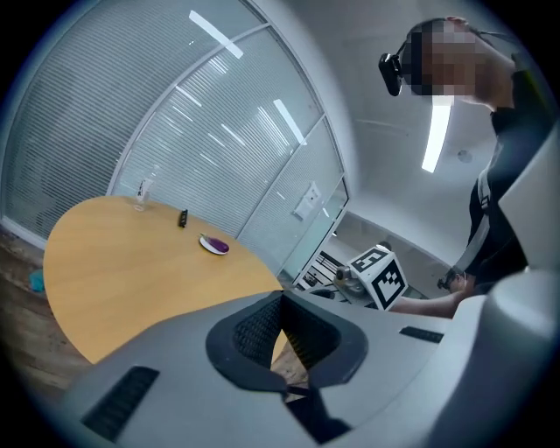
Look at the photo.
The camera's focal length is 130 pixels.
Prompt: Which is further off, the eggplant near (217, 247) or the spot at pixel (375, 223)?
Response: The spot at pixel (375, 223).

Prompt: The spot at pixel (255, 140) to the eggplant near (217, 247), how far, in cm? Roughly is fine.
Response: 87 cm.

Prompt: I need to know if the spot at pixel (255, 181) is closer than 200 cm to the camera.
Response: Yes.

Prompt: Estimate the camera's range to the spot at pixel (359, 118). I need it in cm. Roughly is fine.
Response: 158 cm.

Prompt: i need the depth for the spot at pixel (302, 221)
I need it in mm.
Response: 1883 mm.

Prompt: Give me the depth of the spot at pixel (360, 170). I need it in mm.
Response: 2451 mm.

